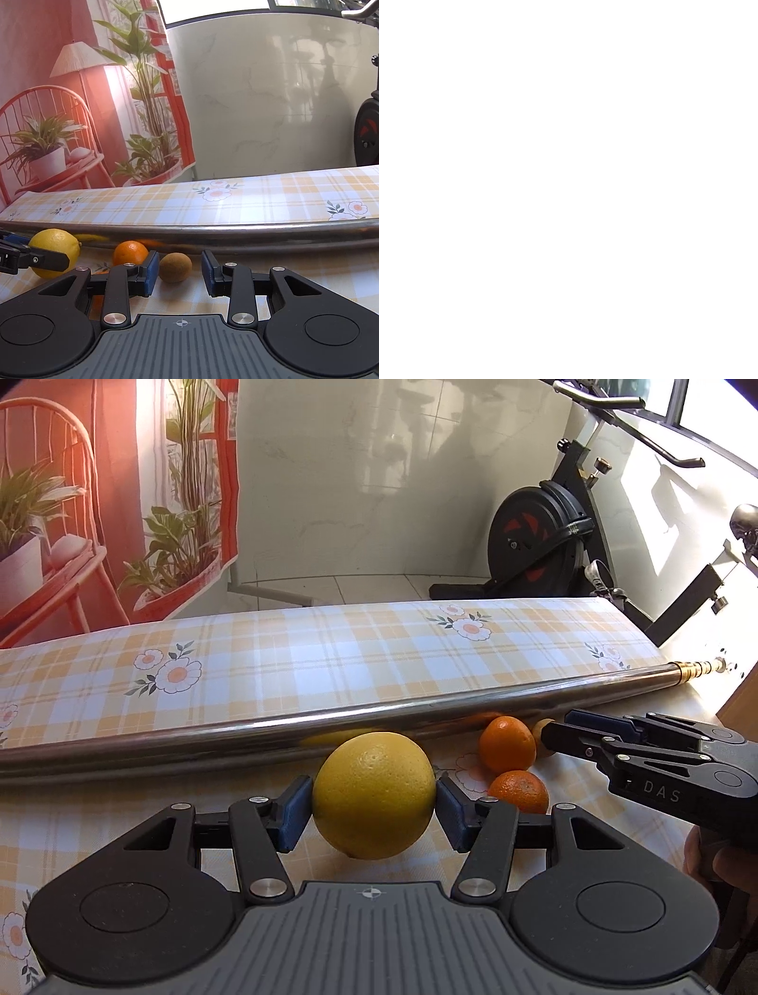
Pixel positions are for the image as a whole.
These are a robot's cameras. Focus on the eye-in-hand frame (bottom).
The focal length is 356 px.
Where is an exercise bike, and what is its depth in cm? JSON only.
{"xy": [545, 540], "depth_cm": 93.9}
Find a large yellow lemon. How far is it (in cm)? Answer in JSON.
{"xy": [374, 796], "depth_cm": 12.6}
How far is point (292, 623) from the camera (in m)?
0.31
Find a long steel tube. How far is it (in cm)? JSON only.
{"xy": [332, 725], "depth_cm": 19.9}
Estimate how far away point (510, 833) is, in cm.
8.1
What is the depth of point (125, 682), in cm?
23.2
